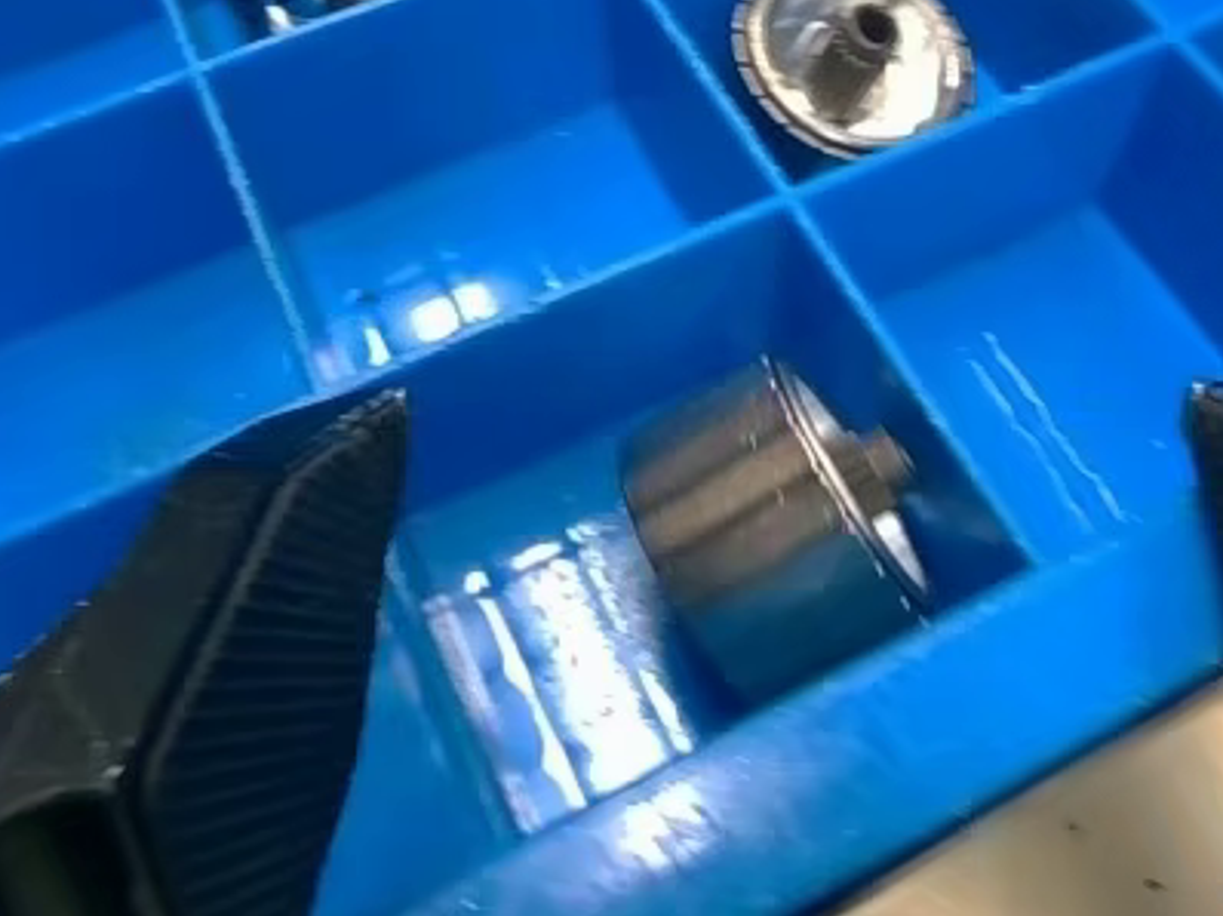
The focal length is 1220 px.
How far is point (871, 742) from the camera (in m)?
0.09
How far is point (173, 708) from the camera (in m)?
0.06
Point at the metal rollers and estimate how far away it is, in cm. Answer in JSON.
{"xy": [766, 521], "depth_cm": 12.4}
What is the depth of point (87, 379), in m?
0.16
